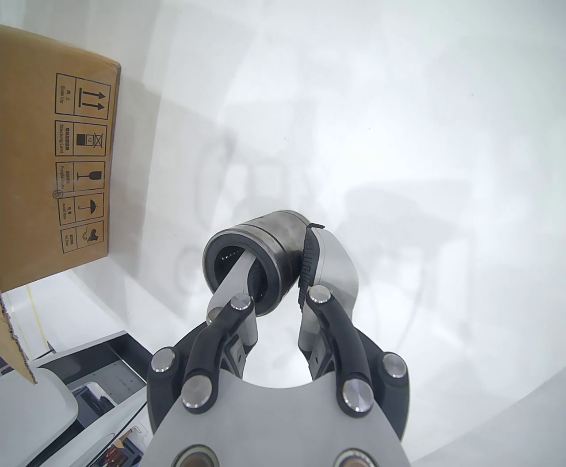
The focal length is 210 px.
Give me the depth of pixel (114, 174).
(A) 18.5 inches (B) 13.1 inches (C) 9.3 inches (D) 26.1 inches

C

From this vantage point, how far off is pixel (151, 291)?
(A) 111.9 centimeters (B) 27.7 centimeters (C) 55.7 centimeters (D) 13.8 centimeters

B

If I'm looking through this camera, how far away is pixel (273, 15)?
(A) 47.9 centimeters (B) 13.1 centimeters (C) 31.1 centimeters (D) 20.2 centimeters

B

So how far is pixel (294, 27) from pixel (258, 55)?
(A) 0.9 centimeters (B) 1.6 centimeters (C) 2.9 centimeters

C

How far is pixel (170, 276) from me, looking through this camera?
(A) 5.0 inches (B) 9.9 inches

B

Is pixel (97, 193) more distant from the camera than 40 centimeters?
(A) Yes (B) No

B

